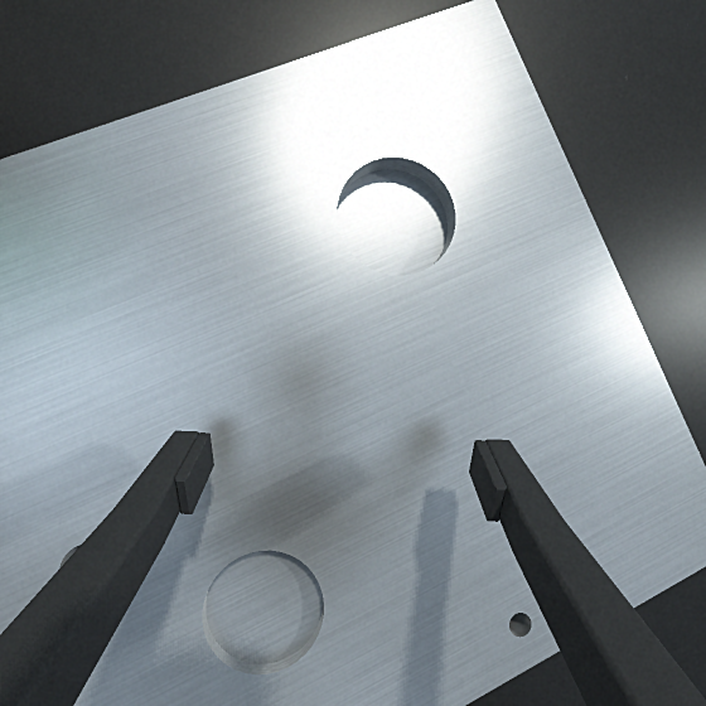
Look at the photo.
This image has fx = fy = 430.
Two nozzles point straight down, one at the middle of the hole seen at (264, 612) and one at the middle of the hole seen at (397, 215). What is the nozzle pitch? 11 centimetres
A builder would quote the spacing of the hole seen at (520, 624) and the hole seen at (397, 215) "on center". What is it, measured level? 12 centimetres
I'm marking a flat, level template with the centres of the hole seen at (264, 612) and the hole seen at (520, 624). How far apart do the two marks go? 7 centimetres
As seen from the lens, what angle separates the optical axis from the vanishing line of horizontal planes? 82 deg
